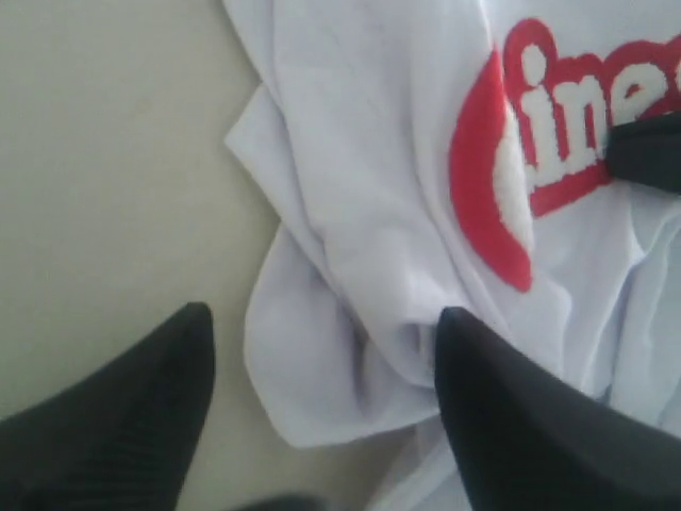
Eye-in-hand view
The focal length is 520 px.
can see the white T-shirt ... yes
